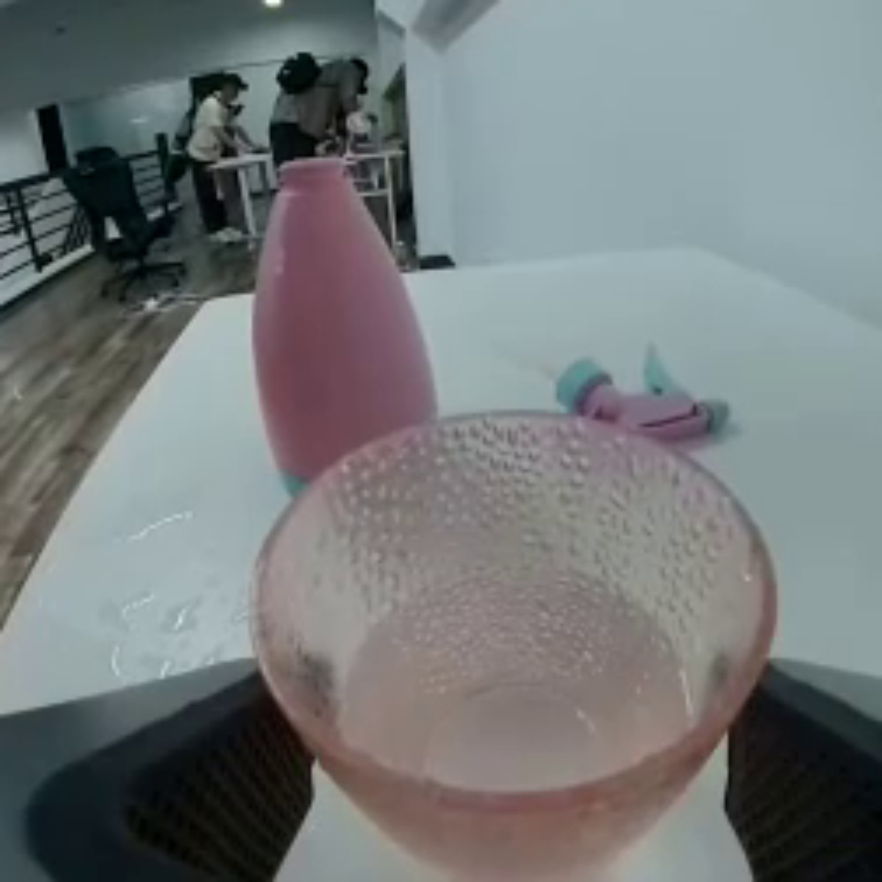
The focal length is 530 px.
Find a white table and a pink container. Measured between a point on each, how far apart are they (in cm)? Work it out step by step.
White table: at (869, 467), depth ≈ 25.4 cm
Pink container: at (337, 341), depth ≈ 20.8 cm
Gap in the image plane ≈ 27.1 cm
Depth gap = 25.4 − 20.8 = 4.6 cm
Distance = √(gap in the image plane² + depth gap²) = √(27.1² + 4.6²) = 27.5 cm
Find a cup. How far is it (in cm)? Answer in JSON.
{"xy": [512, 635], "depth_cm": 10.3}
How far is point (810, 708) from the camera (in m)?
0.060
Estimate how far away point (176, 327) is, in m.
2.698
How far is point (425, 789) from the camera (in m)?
0.049
